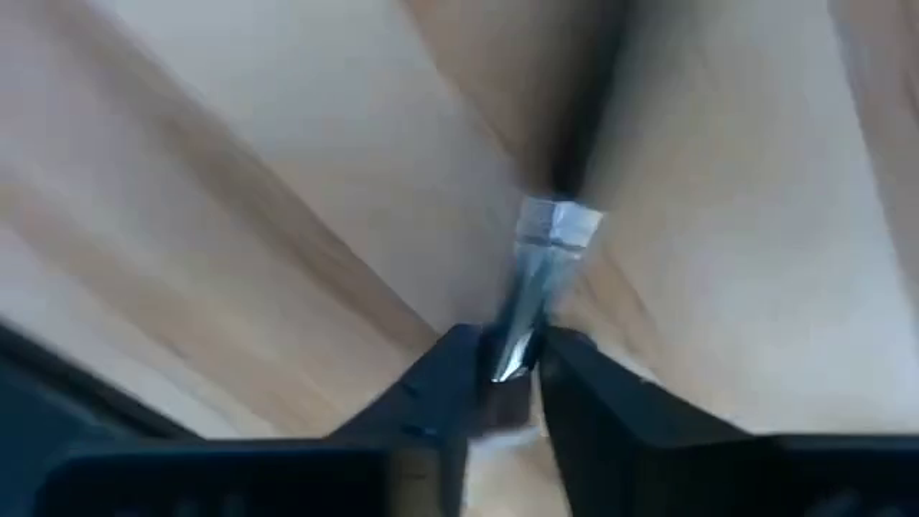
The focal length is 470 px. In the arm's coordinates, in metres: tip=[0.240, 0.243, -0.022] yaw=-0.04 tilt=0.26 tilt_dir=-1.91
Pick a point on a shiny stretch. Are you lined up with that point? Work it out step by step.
Shiny stretch: pixel (513, 329)
Spot straight below the gripper: (514, 339)
Offset right in the image ~ -0.002 m
Offset up in the image ~ 0.016 m
Image right, in the arm's axes = (cos(yaw), sin(yaw)) = (cos(-0.04), sin(-0.04)) = (0.999, -0.040)
Image up, in the arm's axes = (-sin(yaw), cos(yaw)) = (0.040, 0.999)
Move = offset right * image right + offset up * image up = -0.002 * (0.999, -0.040) + 0.016 * (0.040, 0.999) = (-0.001, 0.016) m
Target = tip + move = (0.240, 0.243) + (-0.001, 0.016) = (0.239, 0.259) m
Distance to move = sqrt((-0.001)**2 + 0.016**2) = 0.016 m
Lined up (within 0.02 m)? 0.016 < 0.02, so yes
